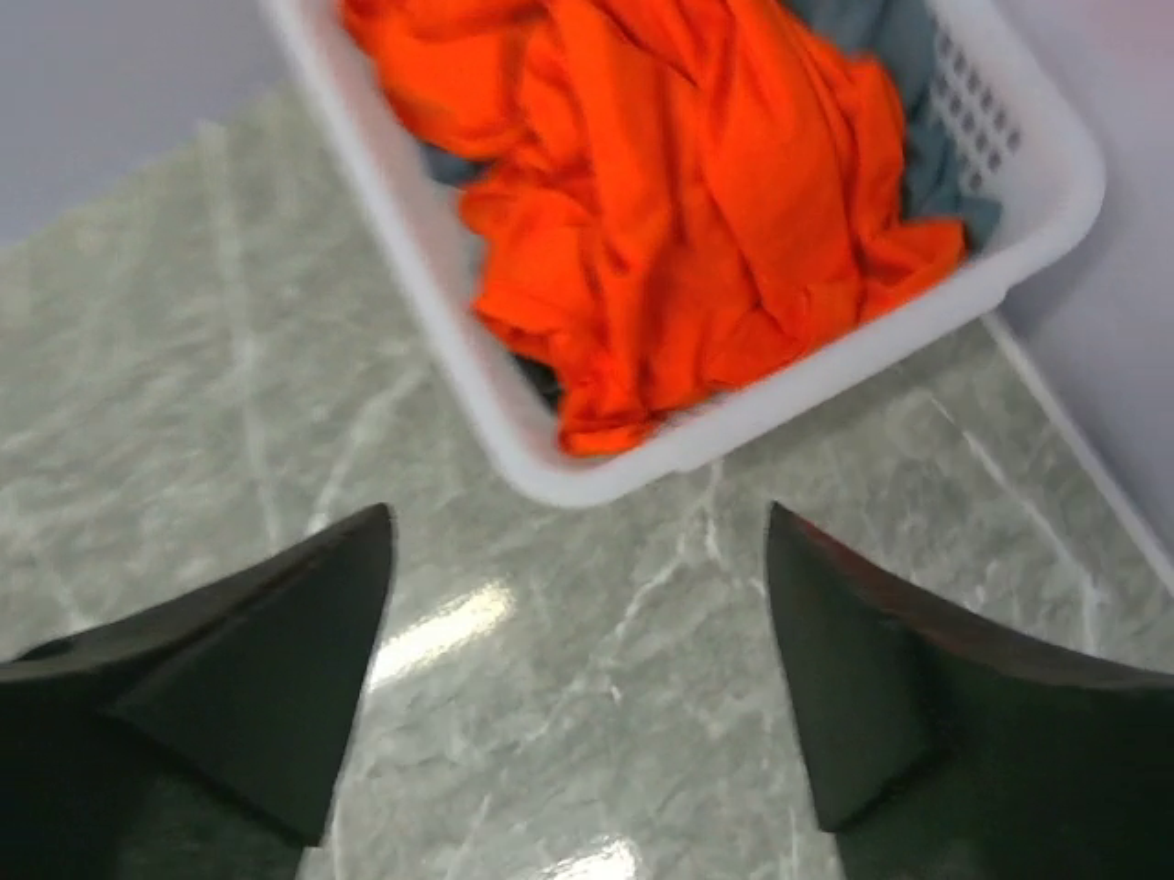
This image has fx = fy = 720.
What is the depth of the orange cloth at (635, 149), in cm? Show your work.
Real size ~ 18.5 cm
Edges: (473, 230), (836, 51)
Size in pixels = sqrt((836 - 473)**2 + (230 - 51)**2) = 405 px
Distance = focal length * real size / size in pixels = 720 * 18.5 / 405 = 32.9 cm
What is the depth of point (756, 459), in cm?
37.8
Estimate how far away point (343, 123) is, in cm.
32.3
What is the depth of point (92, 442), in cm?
43.0
